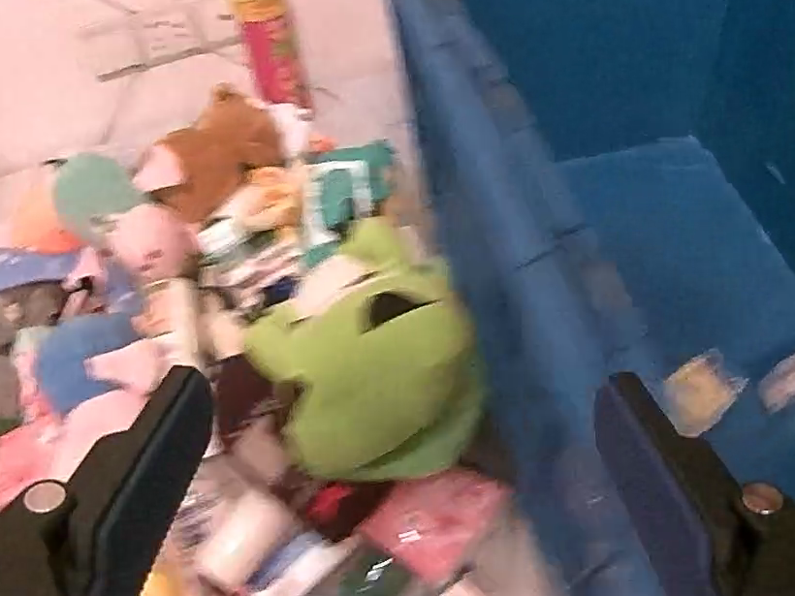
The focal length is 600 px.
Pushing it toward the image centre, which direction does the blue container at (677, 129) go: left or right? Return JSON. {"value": "left"}
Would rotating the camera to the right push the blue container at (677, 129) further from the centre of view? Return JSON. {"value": "no"}
